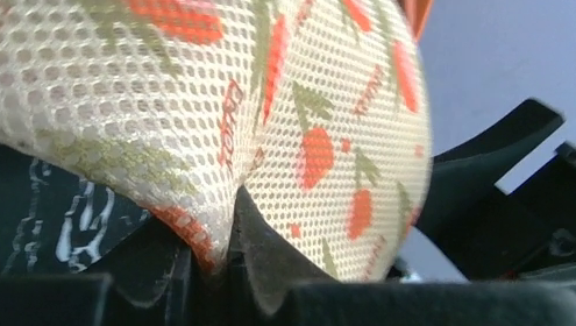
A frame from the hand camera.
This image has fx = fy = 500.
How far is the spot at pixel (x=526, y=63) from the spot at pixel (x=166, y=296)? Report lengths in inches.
29.0 inches.
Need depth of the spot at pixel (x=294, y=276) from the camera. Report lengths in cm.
8.1 centimeters.
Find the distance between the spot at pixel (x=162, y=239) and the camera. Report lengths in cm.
9.5 centimeters.
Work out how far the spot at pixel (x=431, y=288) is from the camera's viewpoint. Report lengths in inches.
1.4 inches.
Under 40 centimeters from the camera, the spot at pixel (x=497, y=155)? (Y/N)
Y.
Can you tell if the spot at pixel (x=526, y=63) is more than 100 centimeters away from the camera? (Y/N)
N.
